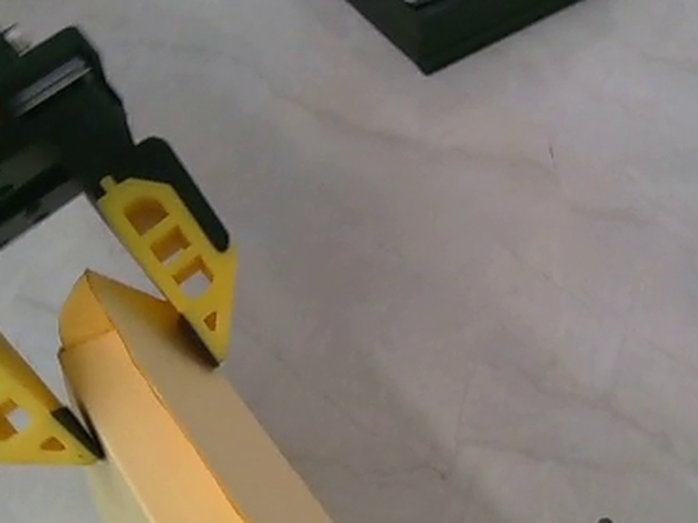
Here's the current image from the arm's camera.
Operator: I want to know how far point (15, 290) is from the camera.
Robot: 15.4 inches
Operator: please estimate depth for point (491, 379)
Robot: 13.2 inches
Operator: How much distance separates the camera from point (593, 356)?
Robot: 13.2 inches
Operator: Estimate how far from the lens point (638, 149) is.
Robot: 16.1 inches
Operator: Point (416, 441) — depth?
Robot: 12.6 inches
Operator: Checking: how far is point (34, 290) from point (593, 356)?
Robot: 11.1 inches
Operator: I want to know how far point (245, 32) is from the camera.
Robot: 19.7 inches
